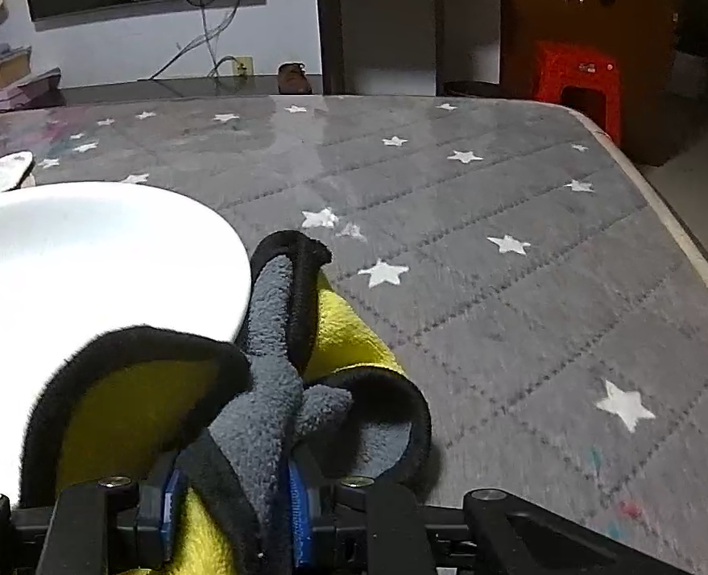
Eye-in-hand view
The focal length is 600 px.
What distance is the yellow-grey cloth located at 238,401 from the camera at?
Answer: 120 mm
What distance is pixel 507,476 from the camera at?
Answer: 184 mm
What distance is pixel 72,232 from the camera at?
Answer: 282 mm
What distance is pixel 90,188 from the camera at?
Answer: 283 mm
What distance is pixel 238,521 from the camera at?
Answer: 97 mm
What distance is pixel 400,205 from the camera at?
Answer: 357 mm
